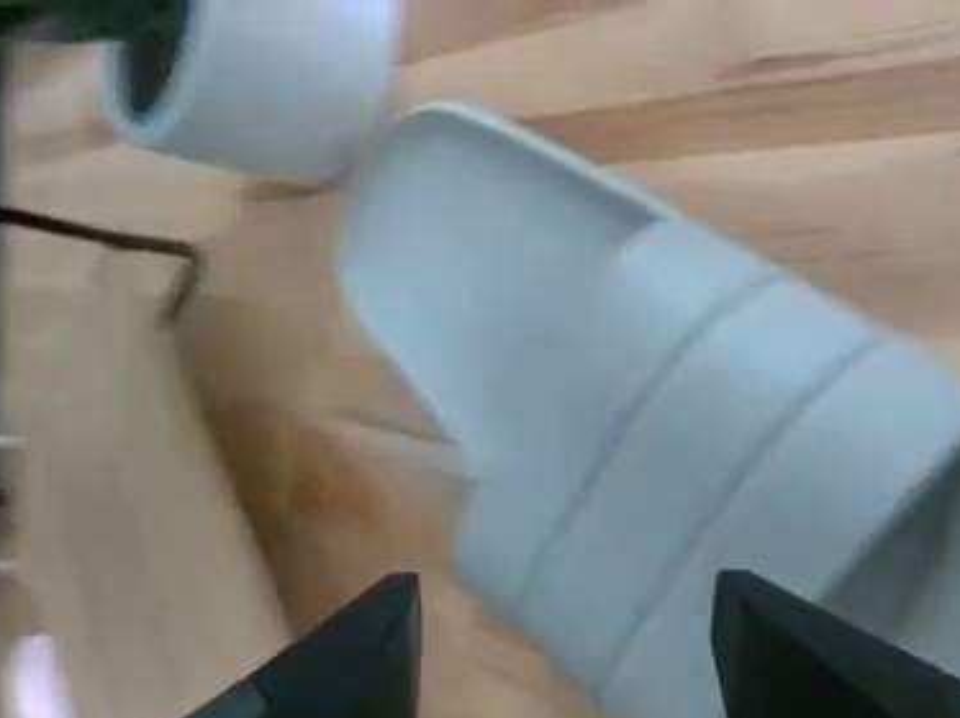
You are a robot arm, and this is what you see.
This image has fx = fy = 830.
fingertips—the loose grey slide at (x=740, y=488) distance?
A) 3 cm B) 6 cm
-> B)
